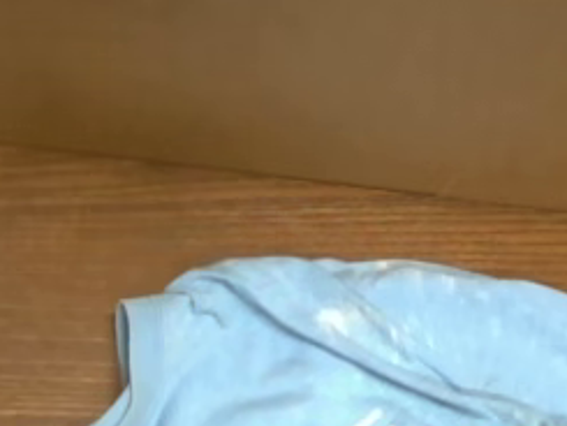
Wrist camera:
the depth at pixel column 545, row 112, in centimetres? 43.4
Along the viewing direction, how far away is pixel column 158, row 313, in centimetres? 42.7
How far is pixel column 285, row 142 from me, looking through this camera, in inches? 18.5
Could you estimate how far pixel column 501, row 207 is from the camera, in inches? 21.0
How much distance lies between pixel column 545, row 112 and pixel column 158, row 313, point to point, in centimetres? 25.2
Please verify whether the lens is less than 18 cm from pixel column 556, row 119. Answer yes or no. No
